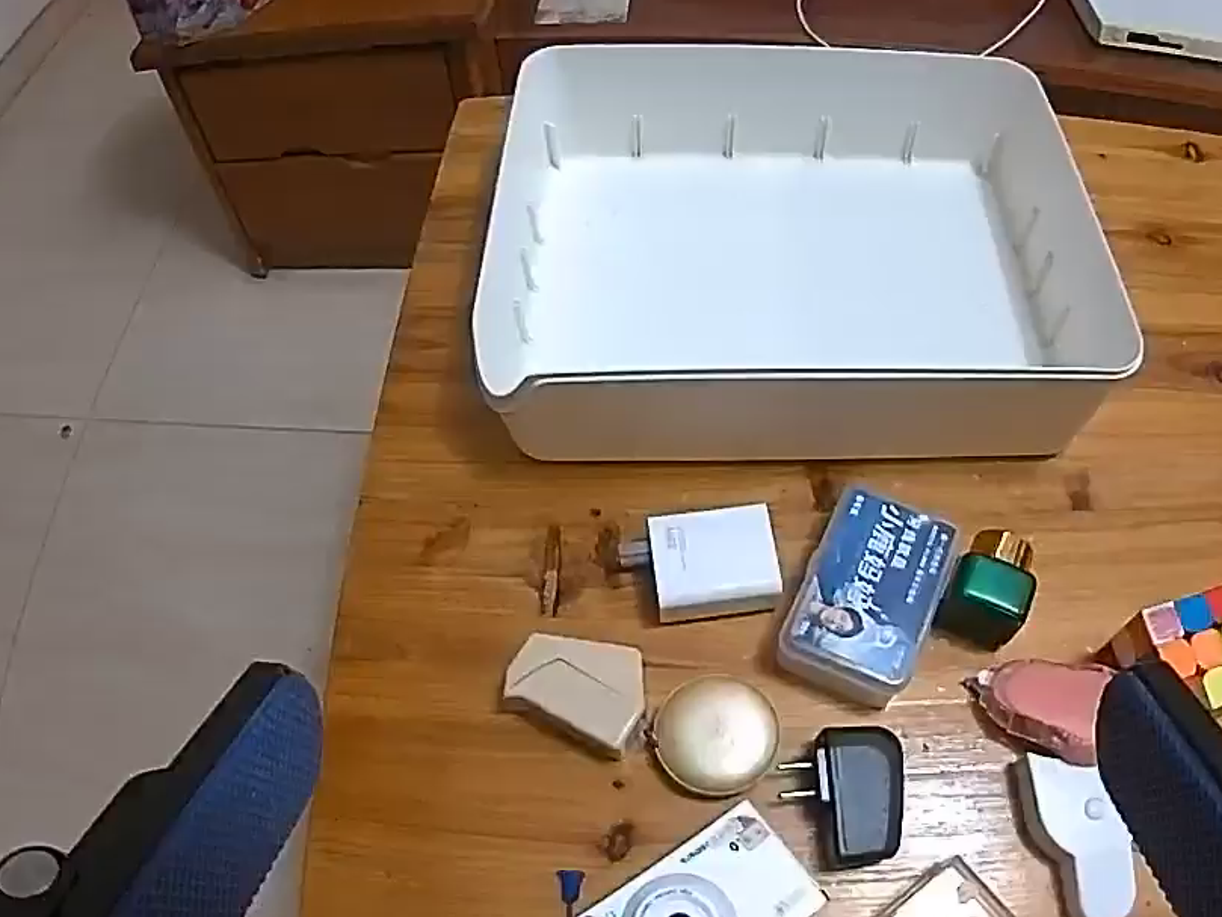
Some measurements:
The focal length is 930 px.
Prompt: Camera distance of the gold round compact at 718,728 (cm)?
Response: Depth: 36.4 cm.

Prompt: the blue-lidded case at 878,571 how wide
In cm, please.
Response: I'd say 5.7 cm.

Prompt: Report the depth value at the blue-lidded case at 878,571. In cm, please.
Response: The camera is 38.7 cm from the blue-lidded case at 878,571.

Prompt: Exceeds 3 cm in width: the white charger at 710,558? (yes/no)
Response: yes

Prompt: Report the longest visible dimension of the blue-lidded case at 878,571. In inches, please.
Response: close to 3.4 in

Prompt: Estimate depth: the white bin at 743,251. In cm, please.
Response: Close to 52.8 cm.

